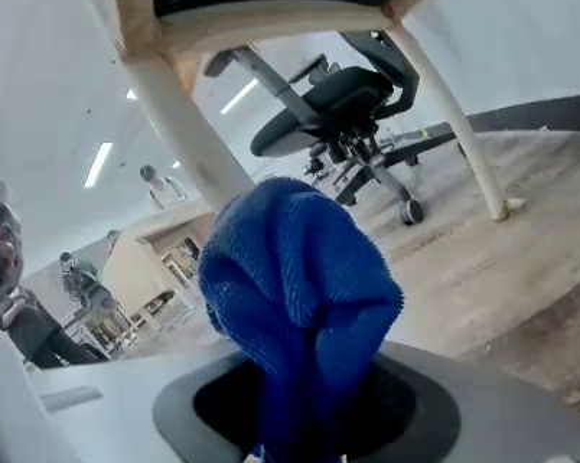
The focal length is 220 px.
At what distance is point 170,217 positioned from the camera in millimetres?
1790

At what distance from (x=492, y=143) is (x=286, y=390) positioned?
34.86 inches

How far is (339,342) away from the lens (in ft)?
0.233

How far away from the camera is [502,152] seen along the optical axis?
436mm

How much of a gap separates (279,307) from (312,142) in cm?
79.4

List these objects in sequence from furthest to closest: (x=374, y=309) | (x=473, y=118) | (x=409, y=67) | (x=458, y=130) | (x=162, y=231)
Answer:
1. (x=162, y=231)
2. (x=473, y=118)
3. (x=409, y=67)
4. (x=458, y=130)
5. (x=374, y=309)

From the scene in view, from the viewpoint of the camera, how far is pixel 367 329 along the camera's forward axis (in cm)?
7.0

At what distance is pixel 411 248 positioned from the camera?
1.381 feet

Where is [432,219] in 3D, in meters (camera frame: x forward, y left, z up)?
(0.454, -0.334, 0.028)

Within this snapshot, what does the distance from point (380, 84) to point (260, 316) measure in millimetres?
672

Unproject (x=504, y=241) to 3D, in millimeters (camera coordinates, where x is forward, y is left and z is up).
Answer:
(243, -323, -15)

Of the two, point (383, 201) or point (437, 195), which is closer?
point (437, 195)

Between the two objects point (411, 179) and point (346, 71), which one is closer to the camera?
point (346, 71)

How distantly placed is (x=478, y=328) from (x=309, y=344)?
0.240 meters

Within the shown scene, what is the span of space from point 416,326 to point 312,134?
643 mm

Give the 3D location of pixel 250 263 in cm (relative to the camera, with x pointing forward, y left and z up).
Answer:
(7.5, 1.4, -1.1)

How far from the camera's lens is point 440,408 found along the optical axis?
4.4 cm

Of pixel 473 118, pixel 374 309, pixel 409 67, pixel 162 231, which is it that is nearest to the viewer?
pixel 374 309

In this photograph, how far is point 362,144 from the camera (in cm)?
76.5

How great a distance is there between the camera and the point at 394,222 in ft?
1.929

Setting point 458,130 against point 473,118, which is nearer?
point 458,130

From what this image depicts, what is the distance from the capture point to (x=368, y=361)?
0.070 meters

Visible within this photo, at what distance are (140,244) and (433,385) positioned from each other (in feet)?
5.994
